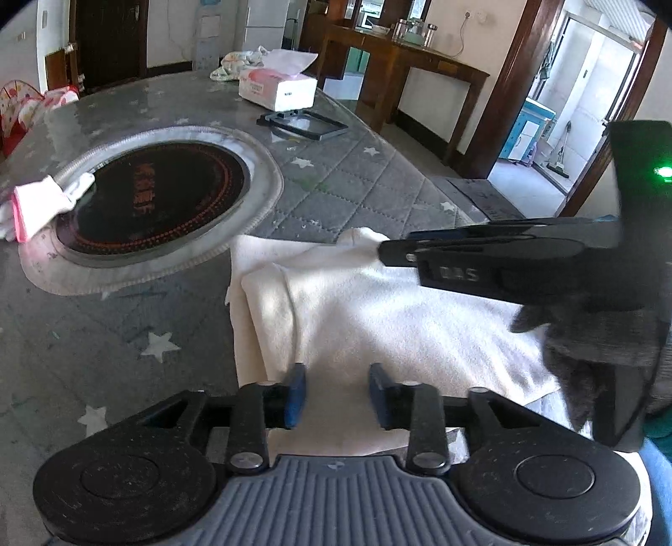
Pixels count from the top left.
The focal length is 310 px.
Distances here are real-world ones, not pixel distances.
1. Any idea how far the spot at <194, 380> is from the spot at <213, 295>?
Approx. 0.07 m
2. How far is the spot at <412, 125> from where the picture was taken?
Approx. 2.20 m
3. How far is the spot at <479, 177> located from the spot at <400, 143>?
Approx. 0.64 m
